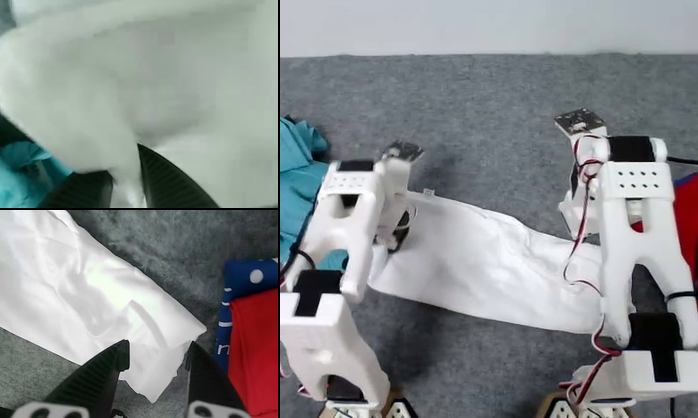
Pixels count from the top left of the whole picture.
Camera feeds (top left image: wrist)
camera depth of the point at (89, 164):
130 mm.
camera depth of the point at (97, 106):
147 mm.
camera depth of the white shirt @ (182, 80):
148 mm.
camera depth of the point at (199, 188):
105 mm.
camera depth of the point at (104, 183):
115 mm.
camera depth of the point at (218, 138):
163 mm.
